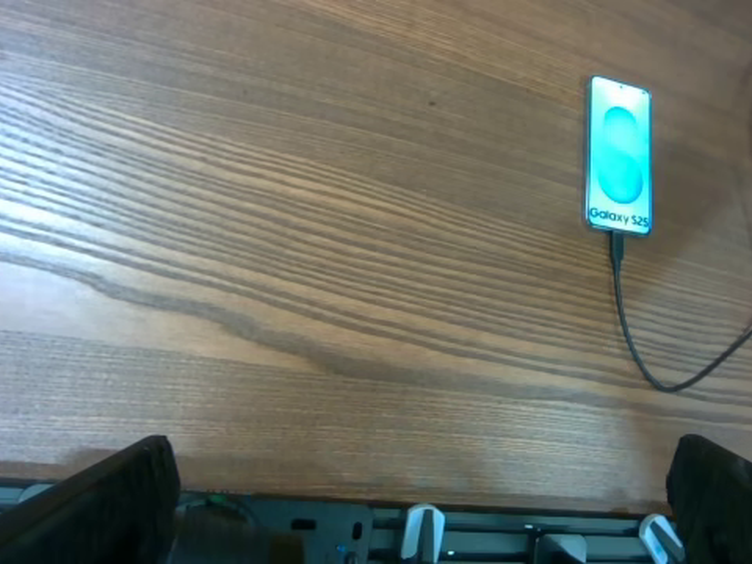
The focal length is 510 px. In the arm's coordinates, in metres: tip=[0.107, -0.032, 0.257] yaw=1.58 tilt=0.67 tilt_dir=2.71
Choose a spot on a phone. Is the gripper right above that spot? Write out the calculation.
Phone: at (619, 141)
Spot straight below the gripper: (296, 384)
Offset right in the picture: about 0.279 m
Offset up in the picture: about 0.216 m
Picture right, in the arm's axes = (cos(yaw), sin(yaw)) = (cos(1.58), sin(1.58)) = (-0.009, 1.000)
Picture up, in the arm's axes = (-sin(yaw), cos(yaw)) = (-1.000, -0.009)
Move = offset right * picture right + offset up * picture up = 0.279 * (-0.009, 1.000) + 0.216 * (-1.000, -0.009) = (-0.219, 0.277) m
Goal = tip + move = (0.107, -0.032) + (-0.219, 0.277) = (-0.112, 0.245) m
Distance to move = sqrt((-0.219)^2 + 0.277^2) = 0.353 m
Lined up (within 0.02 m)? 0.353 >= 0.02, so no
